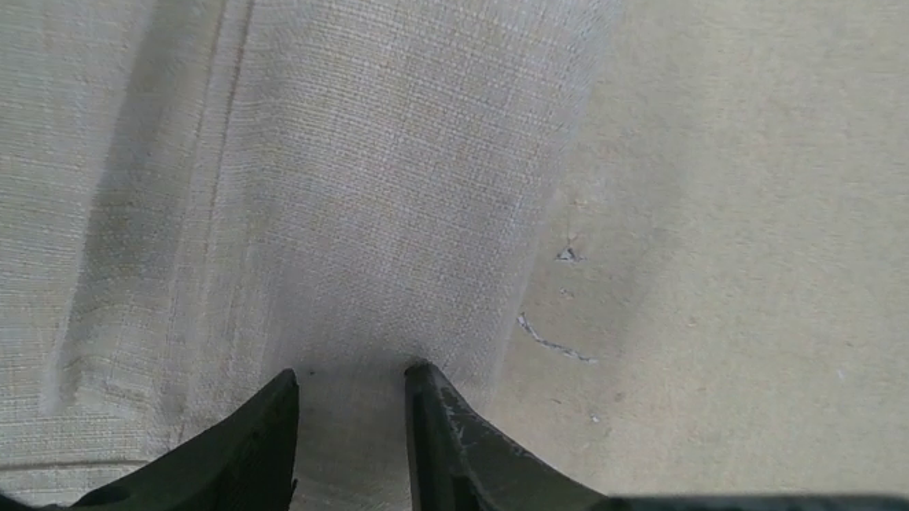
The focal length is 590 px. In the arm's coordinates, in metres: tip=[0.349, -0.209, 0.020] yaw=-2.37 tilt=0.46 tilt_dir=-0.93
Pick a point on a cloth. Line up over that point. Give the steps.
Cloth: at (183, 160)
Going straight down, the gripper lands at: (360, 369)
Error right in the image ≈ -0.038 m
Error up in the image ≈ 0.054 m
Image right, in the arm's axes = (cos(yaw), sin(yaw)) = (cos(-2.37), sin(-2.37)) = (-0.717, -0.697)
Image up, in the arm's axes = (-sin(yaw), cos(yaw)) = (0.697, -0.717)
Move = error right × image right + error up × image up = -0.038 × (-0.717, -0.697) + 0.054 × (0.697, -0.717) = (0.065, -0.012) m
New position = tip + move = (0.349, -0.209) + (0.065, -0.012) = (0.414, -0.221) m
Length of the move = √(0.065² + (-0.012)²) = 0.066 m
Lined up before the move (within 0.02 m)? 0.066 ≥ 0.02, so no
